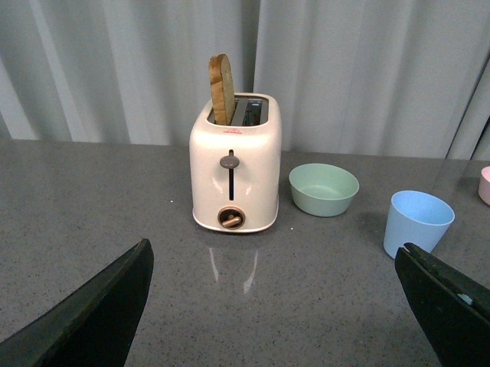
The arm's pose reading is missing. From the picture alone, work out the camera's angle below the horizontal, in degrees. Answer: 31 deg.
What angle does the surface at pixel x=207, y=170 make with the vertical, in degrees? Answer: 0 deg.
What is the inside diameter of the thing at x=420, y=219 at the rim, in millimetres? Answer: 75 millimeters.
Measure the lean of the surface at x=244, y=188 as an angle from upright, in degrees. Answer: 1 deg.
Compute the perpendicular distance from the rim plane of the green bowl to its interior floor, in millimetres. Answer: 42 millimeters.
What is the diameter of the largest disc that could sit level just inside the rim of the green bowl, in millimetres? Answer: 120 millimeters.
